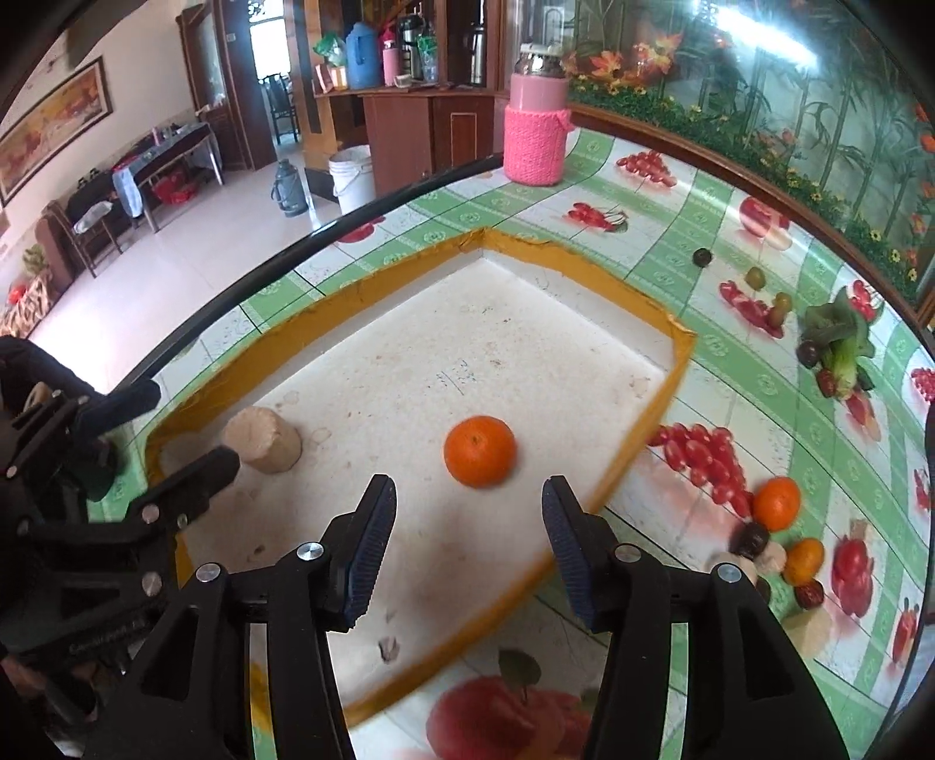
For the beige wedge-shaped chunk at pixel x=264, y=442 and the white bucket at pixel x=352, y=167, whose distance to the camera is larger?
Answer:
The white bucket.
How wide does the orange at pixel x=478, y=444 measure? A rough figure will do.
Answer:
Approximately 0.03 m.
